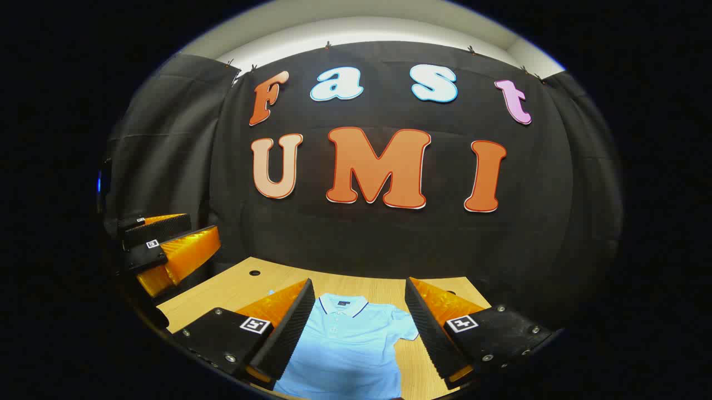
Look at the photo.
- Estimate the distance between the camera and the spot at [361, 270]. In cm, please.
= 72.2
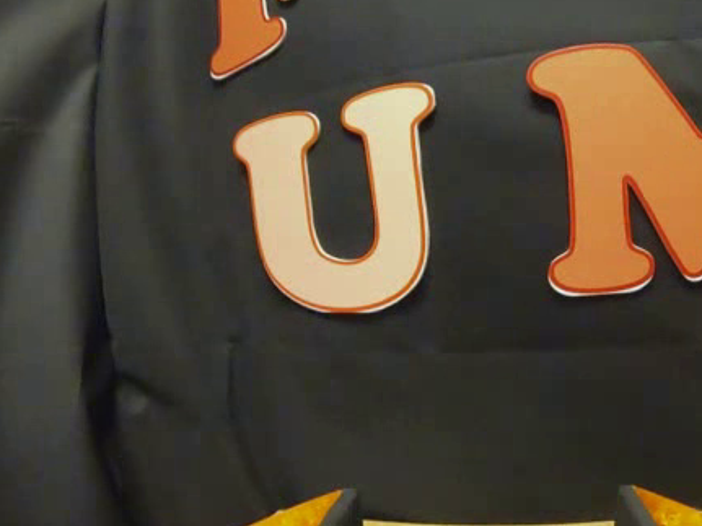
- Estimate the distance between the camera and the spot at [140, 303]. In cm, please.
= 85.1
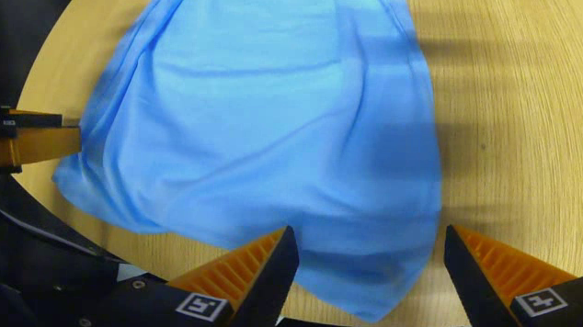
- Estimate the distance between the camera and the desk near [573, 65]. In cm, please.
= 13.0
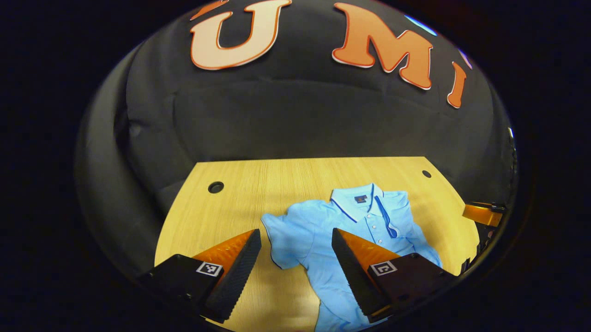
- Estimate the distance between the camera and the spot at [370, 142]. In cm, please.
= 47.2
